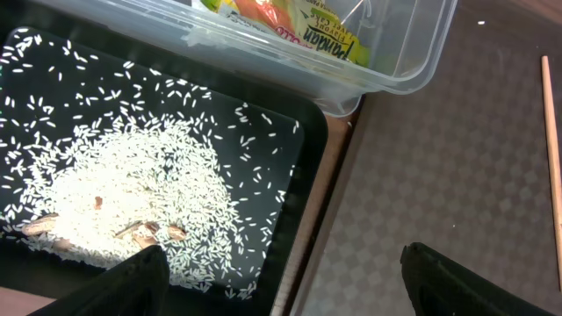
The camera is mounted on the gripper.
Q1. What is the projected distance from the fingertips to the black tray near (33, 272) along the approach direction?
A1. 3.3 in

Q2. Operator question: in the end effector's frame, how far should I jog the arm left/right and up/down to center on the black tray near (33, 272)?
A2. Left 7.5 in, down 4.0 in

